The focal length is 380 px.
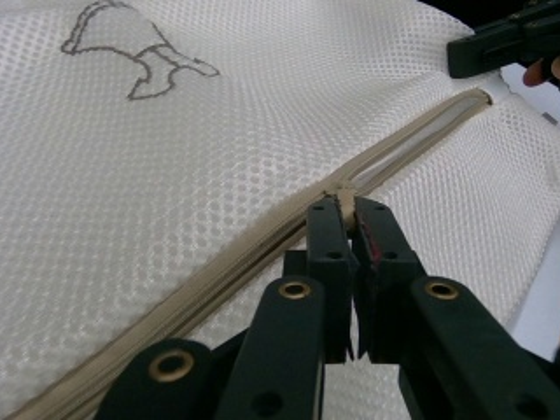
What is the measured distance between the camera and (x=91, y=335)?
0.310ft

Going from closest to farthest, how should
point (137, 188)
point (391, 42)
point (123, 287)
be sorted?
point (123, 287)
point (137, 188)
point (391, 42)

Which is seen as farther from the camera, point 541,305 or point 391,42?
point 391,42

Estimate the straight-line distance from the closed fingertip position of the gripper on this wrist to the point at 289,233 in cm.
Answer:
1.8

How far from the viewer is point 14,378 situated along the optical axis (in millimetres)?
89

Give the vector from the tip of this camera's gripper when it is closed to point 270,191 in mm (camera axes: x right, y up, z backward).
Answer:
(-22, 13, -15)

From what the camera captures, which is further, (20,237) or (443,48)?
(443,48)

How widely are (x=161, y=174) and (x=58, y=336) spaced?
2.57 inches

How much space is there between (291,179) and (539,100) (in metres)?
0.37

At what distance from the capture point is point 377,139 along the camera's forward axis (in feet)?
0.58

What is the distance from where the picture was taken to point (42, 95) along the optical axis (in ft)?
0.56

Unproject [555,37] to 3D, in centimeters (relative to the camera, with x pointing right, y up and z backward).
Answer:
(17.6, 11.0, -22.8)

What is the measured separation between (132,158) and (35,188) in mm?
34

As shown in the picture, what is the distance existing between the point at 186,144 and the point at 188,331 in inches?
3.32

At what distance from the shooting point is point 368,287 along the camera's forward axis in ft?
0.26

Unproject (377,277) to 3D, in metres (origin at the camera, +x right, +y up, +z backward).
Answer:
(0.019, -0.013, -0.074)

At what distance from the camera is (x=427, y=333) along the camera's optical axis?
6.0 centimetres

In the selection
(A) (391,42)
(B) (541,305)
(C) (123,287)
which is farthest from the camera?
(A) (391,42)

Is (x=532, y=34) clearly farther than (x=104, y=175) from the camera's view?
Yes

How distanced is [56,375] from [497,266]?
7.34 inches

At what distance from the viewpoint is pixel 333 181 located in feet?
0.47

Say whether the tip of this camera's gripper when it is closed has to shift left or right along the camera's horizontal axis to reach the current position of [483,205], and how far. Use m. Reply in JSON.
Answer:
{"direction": "right", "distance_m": 0.091}

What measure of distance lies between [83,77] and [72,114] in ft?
0.08

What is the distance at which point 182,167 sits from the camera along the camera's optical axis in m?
0.14

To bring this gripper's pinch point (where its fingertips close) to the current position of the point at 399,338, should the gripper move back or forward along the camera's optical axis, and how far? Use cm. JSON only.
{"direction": "back", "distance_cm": 3.7}

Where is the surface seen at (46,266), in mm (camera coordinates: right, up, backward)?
(-65, -16, -110)

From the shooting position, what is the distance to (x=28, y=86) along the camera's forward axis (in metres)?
0.17
